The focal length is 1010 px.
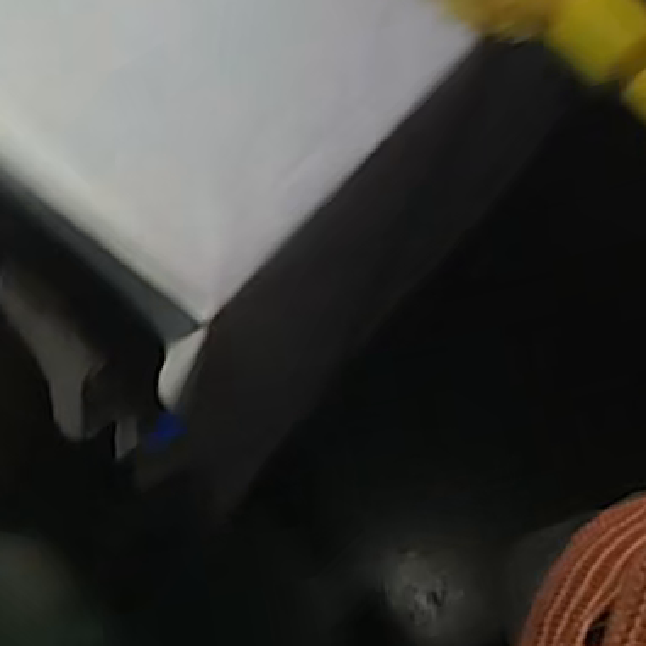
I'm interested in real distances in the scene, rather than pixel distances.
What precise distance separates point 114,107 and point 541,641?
20.55 inches

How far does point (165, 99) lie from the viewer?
82.2 cm

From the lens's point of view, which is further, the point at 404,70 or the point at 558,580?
the point at 404,70

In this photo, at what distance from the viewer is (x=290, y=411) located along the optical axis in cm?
114.0

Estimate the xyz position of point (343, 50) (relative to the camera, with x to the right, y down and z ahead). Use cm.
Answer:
(1.5, -22.7, 86.1)

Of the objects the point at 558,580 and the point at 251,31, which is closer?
the point at 558,580

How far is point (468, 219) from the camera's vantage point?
3.585 ft

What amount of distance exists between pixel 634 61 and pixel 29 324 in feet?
2.224

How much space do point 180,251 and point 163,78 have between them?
18.1cm

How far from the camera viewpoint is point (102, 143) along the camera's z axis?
2.576ft

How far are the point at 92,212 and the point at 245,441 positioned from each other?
0.452 metres

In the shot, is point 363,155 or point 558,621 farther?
point 363,155

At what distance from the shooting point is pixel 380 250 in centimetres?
107.8

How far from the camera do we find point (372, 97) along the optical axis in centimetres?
84.0

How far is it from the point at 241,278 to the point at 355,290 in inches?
15.16

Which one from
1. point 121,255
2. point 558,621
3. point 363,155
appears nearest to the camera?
point 558,621

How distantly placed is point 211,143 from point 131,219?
0.105m

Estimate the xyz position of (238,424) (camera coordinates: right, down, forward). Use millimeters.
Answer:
(-95, 113, 1117)

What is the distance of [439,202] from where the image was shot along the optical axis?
1.061 m

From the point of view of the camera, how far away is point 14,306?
3.755ft

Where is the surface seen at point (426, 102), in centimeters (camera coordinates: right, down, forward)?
(8.1, -17.7, 83.6)

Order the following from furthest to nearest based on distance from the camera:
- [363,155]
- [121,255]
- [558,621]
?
[363,155], [121,255], [558,621]

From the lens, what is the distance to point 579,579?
1.690 feet
